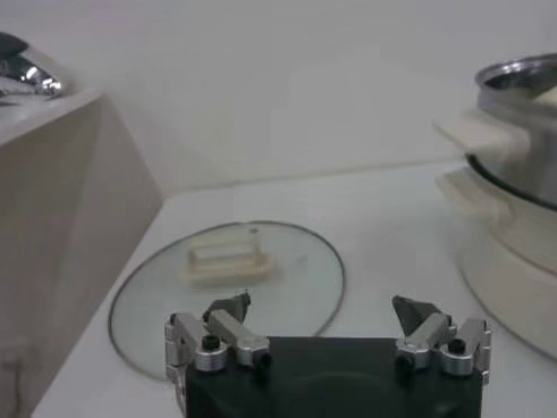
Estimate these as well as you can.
Compare point (175, 51) with point (61, 232): which one is closer to the camera? Format: JSON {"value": "point (175, 51)"}
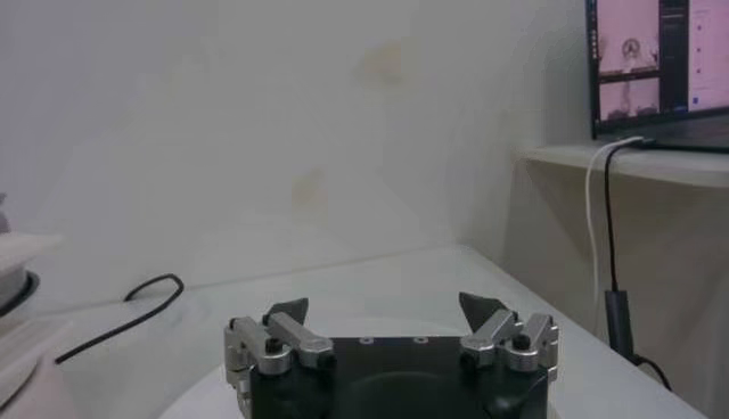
Compare point (603, 223) with point (276, 370): which one is closer to the camera? Format: JSON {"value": "point (276, 370)"}
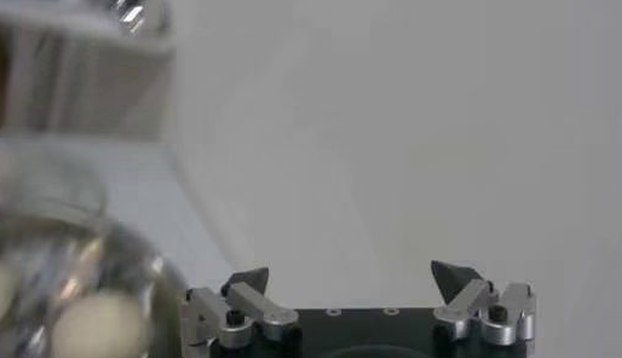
Compare point (154, 278) with point (419, 145): which one is closer to the camera? Format: JSON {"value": "point (154, 278)"}
